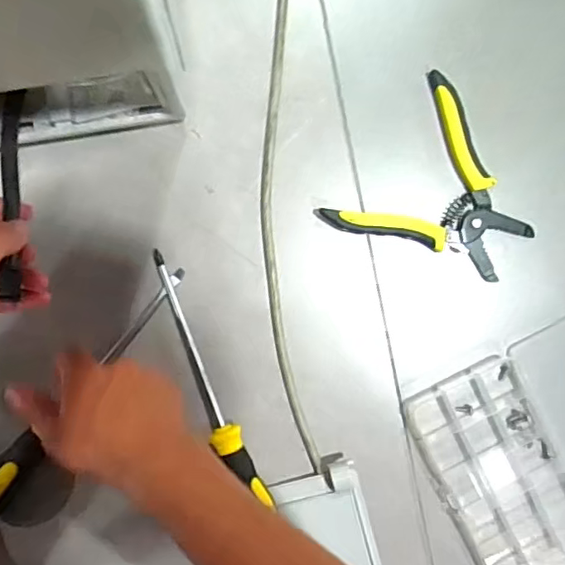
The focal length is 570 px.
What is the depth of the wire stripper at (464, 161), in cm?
46.2
